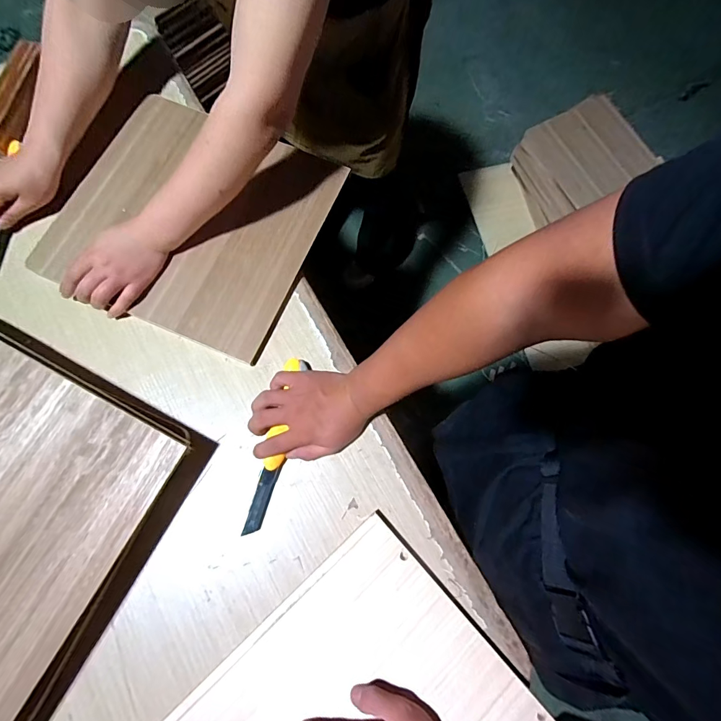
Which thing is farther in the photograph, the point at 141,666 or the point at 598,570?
the point at 141,666

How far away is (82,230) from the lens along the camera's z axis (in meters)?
0.561

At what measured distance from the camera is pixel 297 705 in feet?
1.408

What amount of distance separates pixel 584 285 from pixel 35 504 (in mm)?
573

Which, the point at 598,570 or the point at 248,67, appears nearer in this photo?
the point at 598,570

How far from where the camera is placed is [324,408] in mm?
472

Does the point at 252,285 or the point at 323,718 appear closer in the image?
the point at 323,718

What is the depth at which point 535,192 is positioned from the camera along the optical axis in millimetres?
1423

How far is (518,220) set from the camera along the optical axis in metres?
1.571

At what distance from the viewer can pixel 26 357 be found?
467mm

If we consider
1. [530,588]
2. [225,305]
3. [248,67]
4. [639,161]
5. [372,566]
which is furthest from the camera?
[639,161]

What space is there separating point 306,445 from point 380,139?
767 mm

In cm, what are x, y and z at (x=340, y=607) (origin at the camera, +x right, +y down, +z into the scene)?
(-2.4, 29.6, 46.0)

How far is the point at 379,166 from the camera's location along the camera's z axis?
3.300ft

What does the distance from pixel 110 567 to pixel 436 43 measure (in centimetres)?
217.6

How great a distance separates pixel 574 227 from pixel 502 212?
148.2cm

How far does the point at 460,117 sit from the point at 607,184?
817mm

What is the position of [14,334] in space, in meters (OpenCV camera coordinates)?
(-0.477, -0.035, 0.532)

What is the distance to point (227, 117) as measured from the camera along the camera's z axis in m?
0.434

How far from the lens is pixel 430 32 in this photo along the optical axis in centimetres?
167.5

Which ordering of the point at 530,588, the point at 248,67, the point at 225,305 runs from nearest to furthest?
the point at 530,588 < the point at 248,67 < the point at 225,305

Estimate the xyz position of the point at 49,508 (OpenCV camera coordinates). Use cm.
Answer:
(-34.4, 16.3, 42.6)

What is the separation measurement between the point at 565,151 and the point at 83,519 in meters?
1.692
